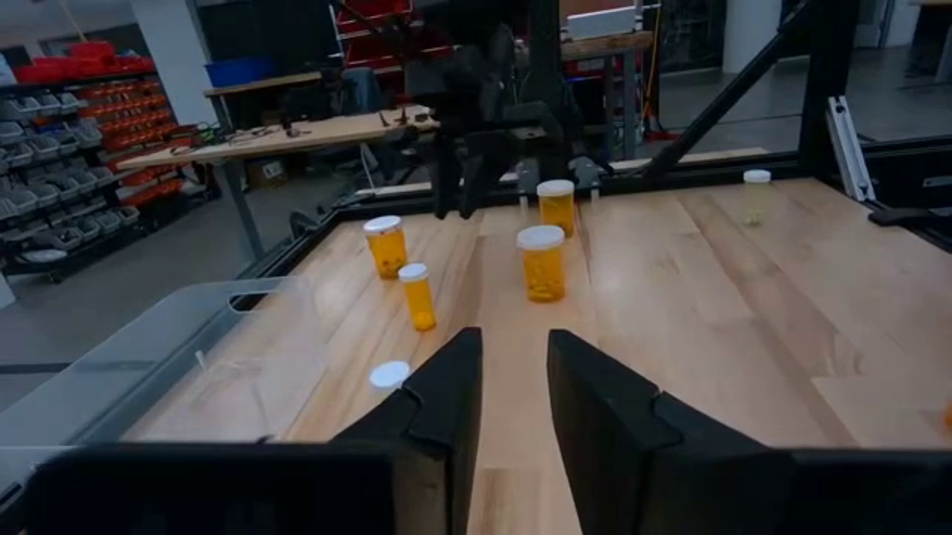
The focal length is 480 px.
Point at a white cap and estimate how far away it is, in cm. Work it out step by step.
Position in the image: (543, 237)
Opposite edges: (518, 238), (564, 238)
Span in pixels = 564 - 518 = 46 px
Actual span ~ 4.4 cm
Depth = focal length * actual span / span in pixels = 480 * 4.4 / 46 = 45.9 cm
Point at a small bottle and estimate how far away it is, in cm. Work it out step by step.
Position in the image: (414, 275)
Opposite edges: (410, 263), (429, 329)
Span in pixels = sqrt((429 - 410)**2 + (329 - 263)**2) = 69 px
Actual span ~ 6.8 cm
Depth = focal length * actual span / span in pixels = 480 * 6.8 / 69 = 47.3 cm
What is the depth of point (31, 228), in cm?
323.2
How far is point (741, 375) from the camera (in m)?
0.349
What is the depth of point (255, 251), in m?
2.684
